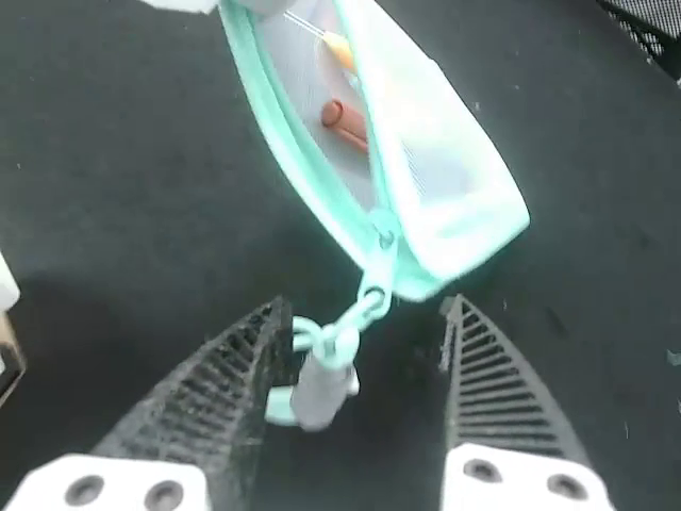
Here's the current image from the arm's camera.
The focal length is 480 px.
the zip slider seen at (378, 240) depth from viewpoint: 15 cm
extra camera distance the spot at (585, 116) compared to the spot at (138, 216): 9 cm
sensor-to-spot at (342, 198) distance: 15 cm
which farther the spot at (471, 299) or the spot at (278, 130): the spot at (471, 299)
